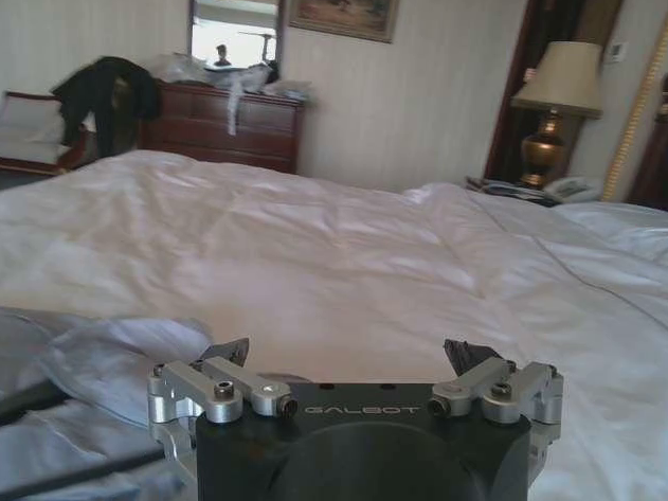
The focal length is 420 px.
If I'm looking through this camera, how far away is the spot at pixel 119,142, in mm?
2767
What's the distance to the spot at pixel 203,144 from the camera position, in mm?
2992
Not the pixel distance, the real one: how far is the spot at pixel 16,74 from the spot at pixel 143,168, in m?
2.927
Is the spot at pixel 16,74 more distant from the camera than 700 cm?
no
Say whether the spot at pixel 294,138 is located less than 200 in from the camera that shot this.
yes
